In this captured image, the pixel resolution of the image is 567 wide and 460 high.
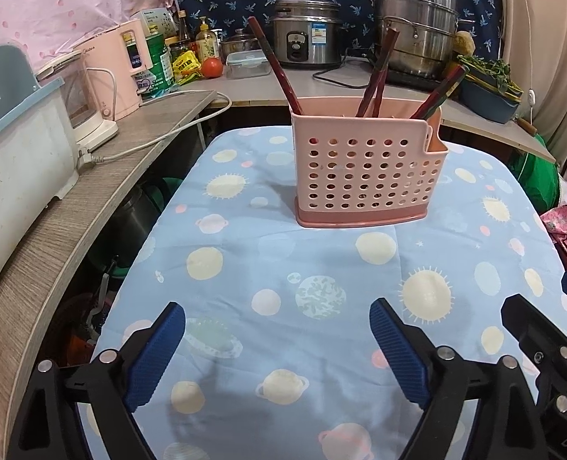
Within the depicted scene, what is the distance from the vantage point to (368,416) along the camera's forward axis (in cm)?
17.1

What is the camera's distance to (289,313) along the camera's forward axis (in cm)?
24.6

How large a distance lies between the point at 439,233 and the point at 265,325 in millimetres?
251

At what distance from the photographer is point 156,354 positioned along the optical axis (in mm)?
76

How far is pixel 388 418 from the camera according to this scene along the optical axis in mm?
166

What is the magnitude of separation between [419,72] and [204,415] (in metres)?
0.92

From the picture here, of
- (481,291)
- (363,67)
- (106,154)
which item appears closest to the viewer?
(481,291)

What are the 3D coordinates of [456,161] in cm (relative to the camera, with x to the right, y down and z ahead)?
(34.8, -13.6, 41.3)

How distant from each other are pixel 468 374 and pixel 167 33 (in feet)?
4.15

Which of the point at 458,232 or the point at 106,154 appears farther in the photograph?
the point at 106,154

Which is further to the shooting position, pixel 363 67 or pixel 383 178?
pixel 363 67

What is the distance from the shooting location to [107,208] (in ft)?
0.91

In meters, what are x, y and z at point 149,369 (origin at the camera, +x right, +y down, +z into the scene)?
(-0.045, 0.047, 0.069)

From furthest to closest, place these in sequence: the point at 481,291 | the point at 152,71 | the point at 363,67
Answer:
the point at 363,67 > the point at 152,71 > the point at 481,291

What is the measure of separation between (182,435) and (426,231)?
36.2 centimetres

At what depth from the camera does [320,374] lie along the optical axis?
20.2 cm

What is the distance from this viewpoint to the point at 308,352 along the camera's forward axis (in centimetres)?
21.8

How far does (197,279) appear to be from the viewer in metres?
0.28

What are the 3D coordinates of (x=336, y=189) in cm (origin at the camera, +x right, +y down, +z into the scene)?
(5.9, -4.5, 27.9)

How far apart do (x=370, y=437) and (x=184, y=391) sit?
0.17 metres

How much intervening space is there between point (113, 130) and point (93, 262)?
1.010 ft

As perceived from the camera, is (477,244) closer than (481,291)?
No

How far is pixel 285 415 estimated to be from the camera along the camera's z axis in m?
0.18
